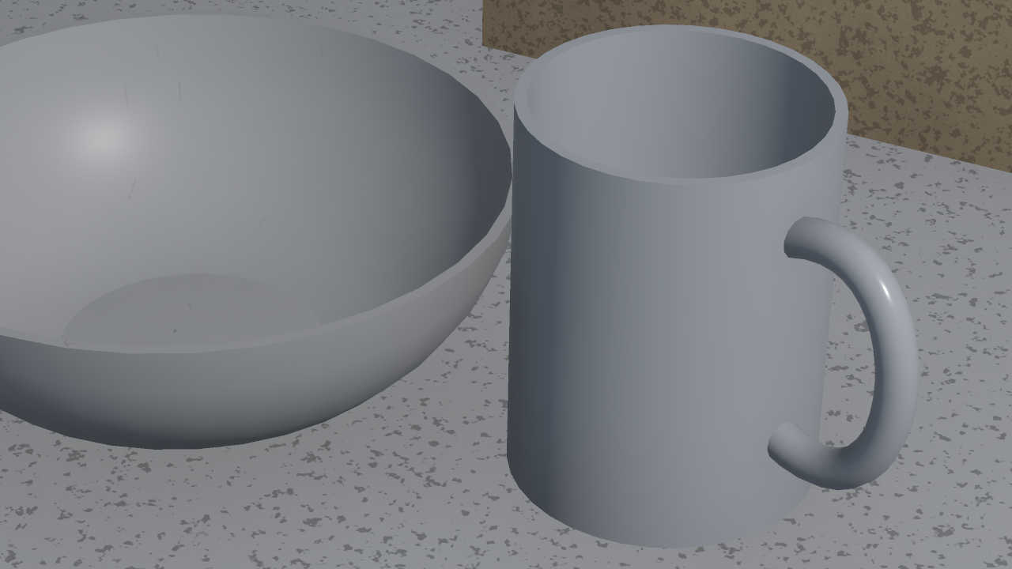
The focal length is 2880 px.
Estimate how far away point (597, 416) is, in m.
0.674
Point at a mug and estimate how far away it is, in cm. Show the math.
Position in the image: (686, 288)
Opposite edges: (710, 545), (721, 29)
Apparent size = √((721 - 710)² + (545 - 29)²) = 516 px
Physical size ≈ 12.5 cm
Depth = focal length × physical size / apparent size = 2880 × 12.5 / 516 = 69.8 cm
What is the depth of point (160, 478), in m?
0.709
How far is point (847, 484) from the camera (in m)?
0.667
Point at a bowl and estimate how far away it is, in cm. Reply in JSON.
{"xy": [233, 222], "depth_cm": 79.4}
